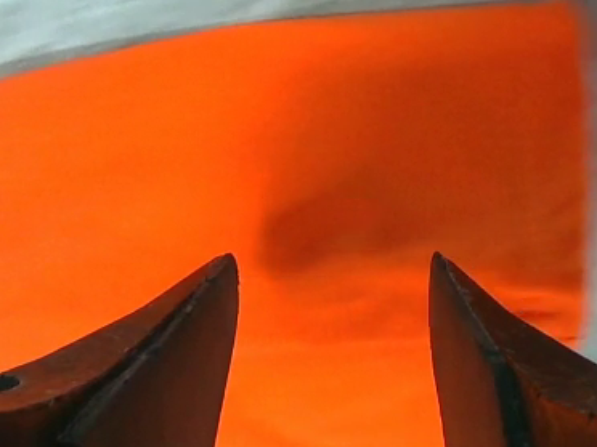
Input: I need the distance from the fingertips to the orange cloth at (7, 215). Give it in cm. Answer in JSON.
Output: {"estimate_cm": 8.7}
